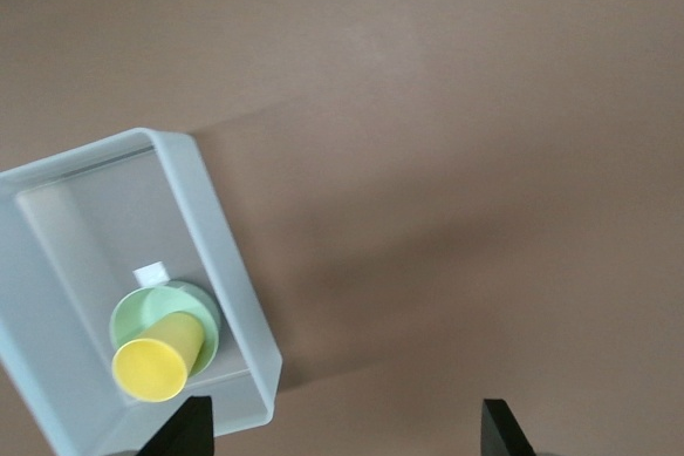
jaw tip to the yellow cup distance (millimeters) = 361
